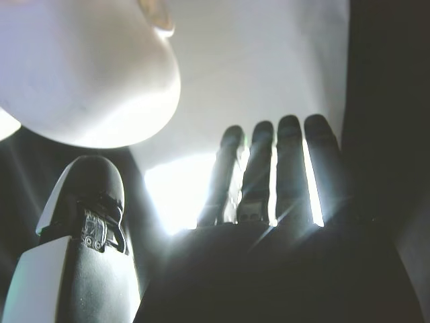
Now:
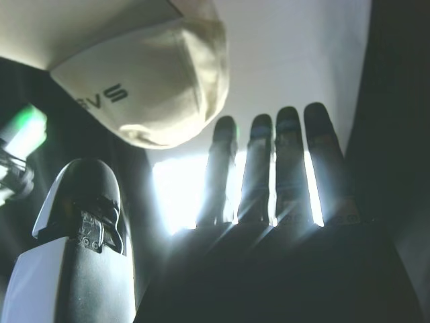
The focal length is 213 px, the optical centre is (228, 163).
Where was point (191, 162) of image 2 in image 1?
[182, 166]
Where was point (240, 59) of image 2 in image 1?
[215, 53]
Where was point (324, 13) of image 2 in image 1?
out of view
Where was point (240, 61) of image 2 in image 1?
[216, 55]
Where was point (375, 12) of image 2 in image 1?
out of view
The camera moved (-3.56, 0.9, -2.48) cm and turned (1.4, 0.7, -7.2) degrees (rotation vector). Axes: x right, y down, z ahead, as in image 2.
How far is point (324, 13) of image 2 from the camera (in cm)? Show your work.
Same point in image 1: out of view, so can't triangulate
Depth ≈ 46.1 cm
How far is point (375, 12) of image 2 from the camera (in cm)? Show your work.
Same point in image 1: out of view, so can't triangulate
Depth ≈ 44.5 cm
